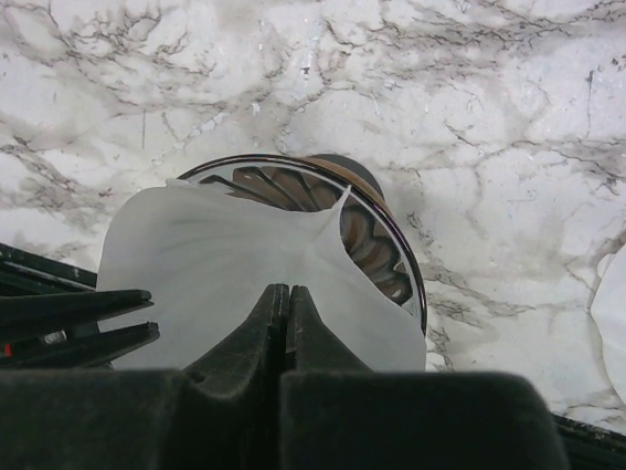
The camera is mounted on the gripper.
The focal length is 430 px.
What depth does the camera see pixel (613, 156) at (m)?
0.301 m
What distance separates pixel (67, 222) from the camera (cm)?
38.3 cm
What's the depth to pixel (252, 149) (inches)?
13.5 in
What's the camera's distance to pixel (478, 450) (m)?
0.029 m
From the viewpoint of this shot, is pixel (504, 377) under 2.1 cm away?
no
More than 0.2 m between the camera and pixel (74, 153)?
yes
